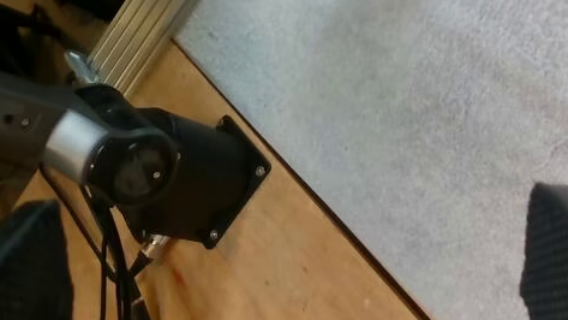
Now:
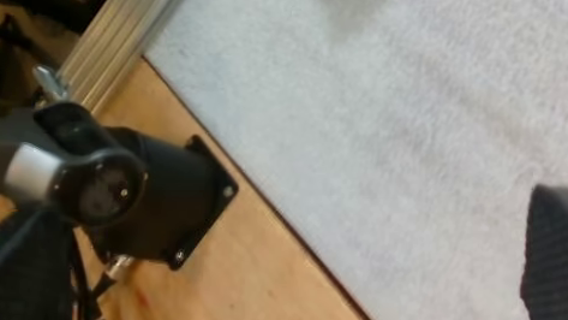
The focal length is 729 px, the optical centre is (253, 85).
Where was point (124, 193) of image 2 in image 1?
[156, 175]
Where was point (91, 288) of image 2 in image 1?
[129, 267]
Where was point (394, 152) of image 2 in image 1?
[427, 128]
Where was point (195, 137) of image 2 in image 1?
[225, 118]
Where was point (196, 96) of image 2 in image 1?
[226, 78]
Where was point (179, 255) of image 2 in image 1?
[214, 234]
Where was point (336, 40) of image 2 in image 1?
[367, 18]
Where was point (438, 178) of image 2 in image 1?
[472, 153]
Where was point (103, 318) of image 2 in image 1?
[142, 297]
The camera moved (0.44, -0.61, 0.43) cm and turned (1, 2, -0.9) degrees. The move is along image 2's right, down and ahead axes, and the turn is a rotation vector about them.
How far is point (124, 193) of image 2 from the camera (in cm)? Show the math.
In image 1: (156, 175)
Lens distortion: small
Corrected for the turn = (156, 175) rotated by (-1, -2, 0.9) degrees = (128, 187)
Disparity in y = 187 − 193 = -6 px, too small to triangulate
Estimated depth ≈ 49.3 cm
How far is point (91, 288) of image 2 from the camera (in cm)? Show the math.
In image 1: (129, 267)
Lens distortion: small
Corrected for the turn = (129, 267) rotated by (-1, -2, 0.9) degrees = (99, 280)
Disparity in x = 99 − 91 = 8 px, too small to triangulate
Estimated depth ≈ 68.4 cm
